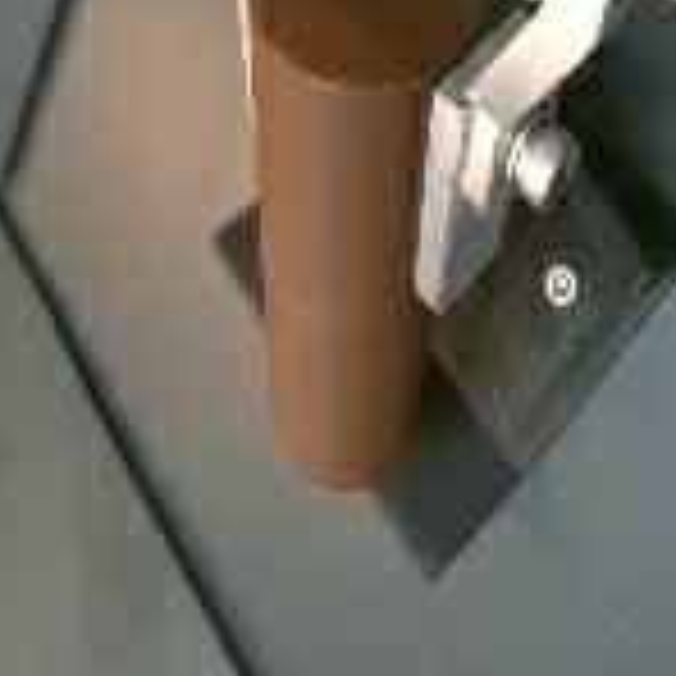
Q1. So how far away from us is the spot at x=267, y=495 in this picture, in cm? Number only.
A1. 30.9

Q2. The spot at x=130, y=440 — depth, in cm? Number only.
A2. 35.5

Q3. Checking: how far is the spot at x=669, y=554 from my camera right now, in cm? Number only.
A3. 21.9

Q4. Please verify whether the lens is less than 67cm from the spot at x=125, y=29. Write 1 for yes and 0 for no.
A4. 1

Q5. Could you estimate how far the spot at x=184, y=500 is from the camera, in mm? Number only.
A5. 338

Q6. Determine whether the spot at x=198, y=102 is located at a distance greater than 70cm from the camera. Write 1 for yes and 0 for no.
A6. 0

